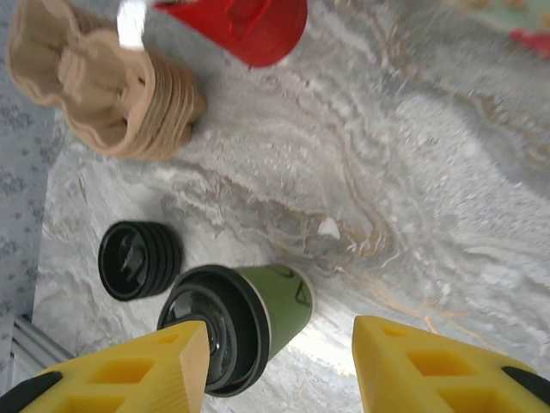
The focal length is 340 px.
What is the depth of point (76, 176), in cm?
52.4
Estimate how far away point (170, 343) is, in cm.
7.6
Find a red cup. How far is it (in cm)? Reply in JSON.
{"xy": [259, 30], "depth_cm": 28.2}
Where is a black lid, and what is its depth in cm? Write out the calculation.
Pixel: (212, 294)
Edges: (182, 278), (258, 378)
Span in pixels = √((258 - 182)² + (378 - 278)²) = 126 px
Actual span ≈ 8.4 cm
Distance = focal length × actual span / span in pixels = 340 × 8.4 / 126 = 22.7 cm
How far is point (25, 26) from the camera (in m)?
0.364
